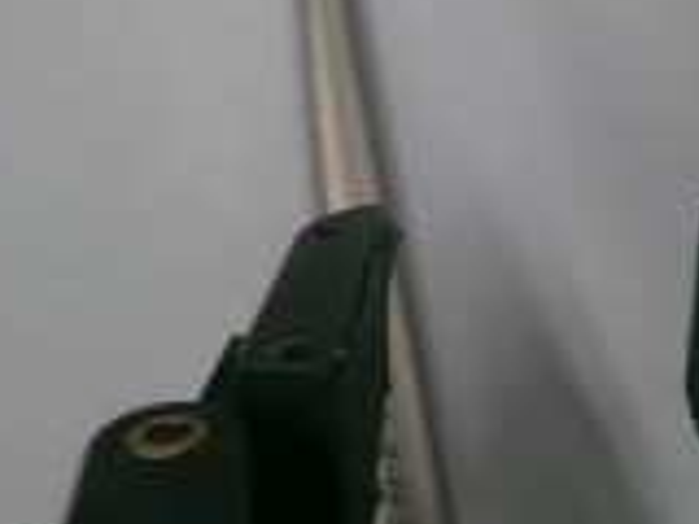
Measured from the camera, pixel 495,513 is 12.5cm away.
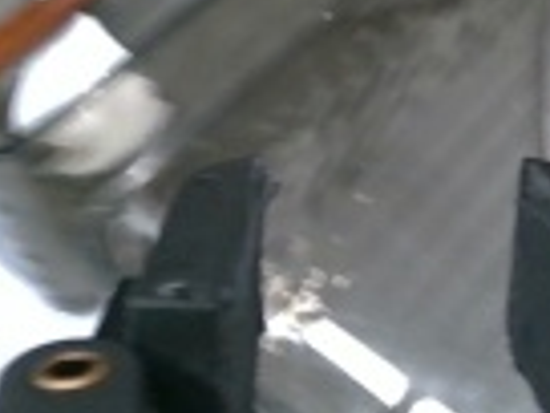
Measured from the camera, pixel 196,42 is 20.4cm away.
